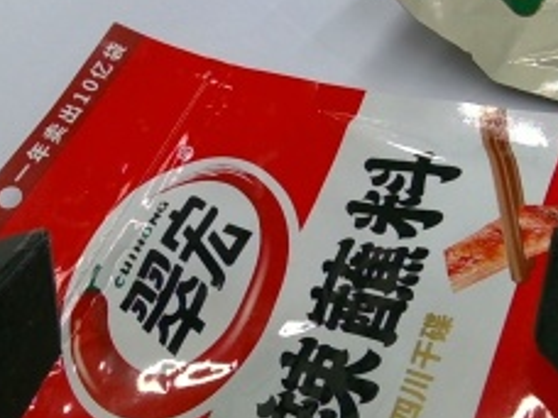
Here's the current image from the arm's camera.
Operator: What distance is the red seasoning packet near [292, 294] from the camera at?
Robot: 14.1 centimetres or so.
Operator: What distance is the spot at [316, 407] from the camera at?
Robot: 12.3 centimetres or so.
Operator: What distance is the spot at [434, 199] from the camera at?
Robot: 14.0 centimetres or so.
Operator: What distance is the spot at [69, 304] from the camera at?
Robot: 15.5 centimetres or so.
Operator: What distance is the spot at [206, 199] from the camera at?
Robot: 16.5 centimetres or so.
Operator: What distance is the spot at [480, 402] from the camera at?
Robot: 10.9 centimetres or so.
